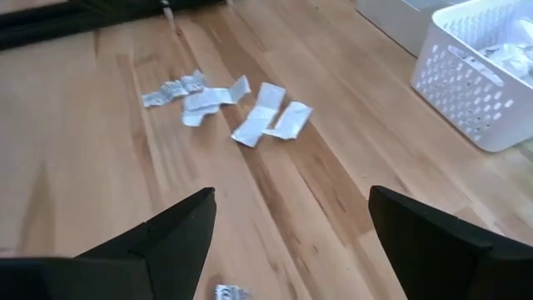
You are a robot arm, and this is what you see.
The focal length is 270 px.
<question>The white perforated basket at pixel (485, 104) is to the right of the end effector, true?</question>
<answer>Yes.</answer>
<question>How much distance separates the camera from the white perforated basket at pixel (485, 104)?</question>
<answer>25 cm.</answer>
